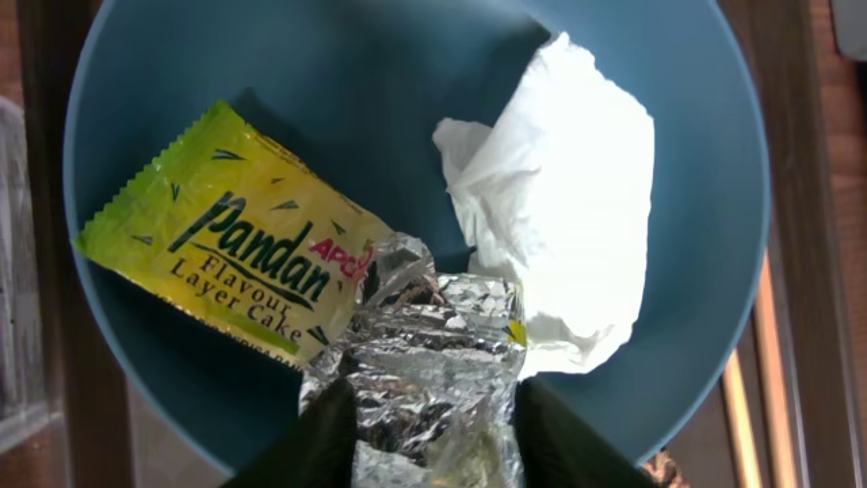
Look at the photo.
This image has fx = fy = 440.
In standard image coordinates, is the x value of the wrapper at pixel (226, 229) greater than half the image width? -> No
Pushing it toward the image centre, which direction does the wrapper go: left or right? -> Right
